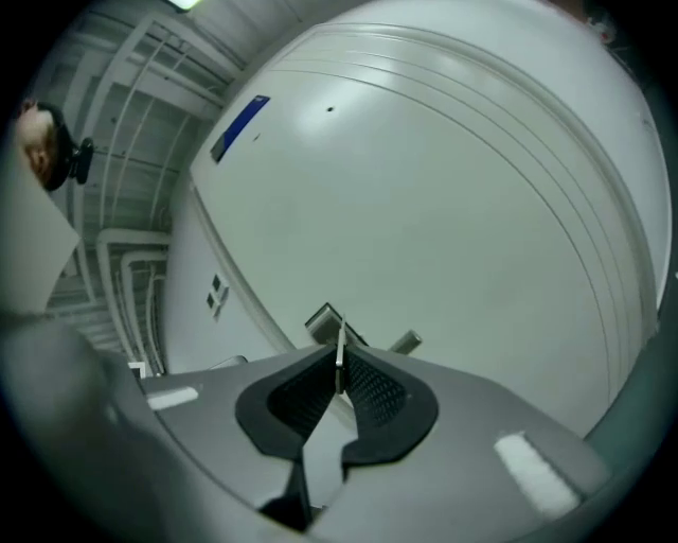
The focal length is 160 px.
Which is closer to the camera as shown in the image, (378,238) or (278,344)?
(378,238)

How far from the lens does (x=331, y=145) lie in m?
0.282

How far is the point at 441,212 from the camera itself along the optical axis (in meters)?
0.229

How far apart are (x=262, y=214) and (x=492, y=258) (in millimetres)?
457

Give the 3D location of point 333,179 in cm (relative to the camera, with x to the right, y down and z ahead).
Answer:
(-1.8, -16.4, 28.2)

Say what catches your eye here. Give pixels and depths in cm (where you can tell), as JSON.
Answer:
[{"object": "lock plate", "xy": [325, 317], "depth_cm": 27.9}, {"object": "key", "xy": [339, 357]}]

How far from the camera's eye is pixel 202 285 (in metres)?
0.556

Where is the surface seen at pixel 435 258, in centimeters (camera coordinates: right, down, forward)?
(14.7, -1.3, 23.2)

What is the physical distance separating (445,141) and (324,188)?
0.247 meters

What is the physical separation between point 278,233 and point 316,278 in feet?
0.419

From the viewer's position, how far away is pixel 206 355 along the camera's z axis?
2.101ft

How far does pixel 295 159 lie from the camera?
1.004ft

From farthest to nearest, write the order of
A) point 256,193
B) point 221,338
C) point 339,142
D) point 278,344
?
point 221,338, point 278,344, point 256,193, point 339,142

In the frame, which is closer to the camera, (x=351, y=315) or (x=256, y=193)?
(x=351, y=315)

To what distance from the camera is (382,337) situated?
0.258 meters

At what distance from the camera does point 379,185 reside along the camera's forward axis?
25.7 centimetres

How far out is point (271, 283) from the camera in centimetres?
32.5

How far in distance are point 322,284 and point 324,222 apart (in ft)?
0.378
